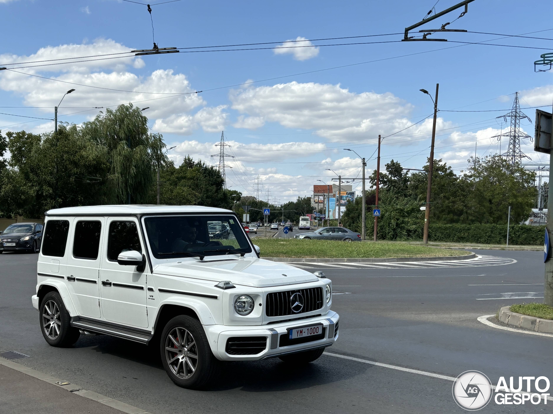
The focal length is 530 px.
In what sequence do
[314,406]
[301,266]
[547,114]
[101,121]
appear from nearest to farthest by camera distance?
[314,406] < [547,114] < [301,266] < [101,121]

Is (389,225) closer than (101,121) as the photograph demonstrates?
No

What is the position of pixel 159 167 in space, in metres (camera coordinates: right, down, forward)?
(-9.97, -3.35, 45.31)

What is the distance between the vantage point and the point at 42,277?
7359 millimetres

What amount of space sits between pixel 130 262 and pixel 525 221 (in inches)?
2389

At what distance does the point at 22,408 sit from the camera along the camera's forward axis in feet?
15.2

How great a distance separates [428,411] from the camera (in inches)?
185

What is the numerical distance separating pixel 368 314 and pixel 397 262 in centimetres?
1482

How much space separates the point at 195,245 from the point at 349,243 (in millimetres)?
26909

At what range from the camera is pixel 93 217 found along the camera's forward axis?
674 centimetres

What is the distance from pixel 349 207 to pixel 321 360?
185 ft

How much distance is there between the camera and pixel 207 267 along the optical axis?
5.67m

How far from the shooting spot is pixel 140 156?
41.8m

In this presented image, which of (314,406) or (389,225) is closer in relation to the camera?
(314,406)

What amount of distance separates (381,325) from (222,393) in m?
4.45

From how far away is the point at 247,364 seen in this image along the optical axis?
633cm

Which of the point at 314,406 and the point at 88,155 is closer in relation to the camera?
the point at 314,406

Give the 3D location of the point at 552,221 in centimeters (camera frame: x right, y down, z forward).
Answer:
(499, 26, 964)

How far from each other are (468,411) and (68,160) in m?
36.1

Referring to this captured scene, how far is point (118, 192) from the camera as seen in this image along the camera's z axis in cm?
4159

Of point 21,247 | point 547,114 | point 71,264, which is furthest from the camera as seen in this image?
point 21,247

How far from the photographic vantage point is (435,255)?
86.3ft

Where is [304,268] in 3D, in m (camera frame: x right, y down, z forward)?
(0.99, 2.18, 18.83)
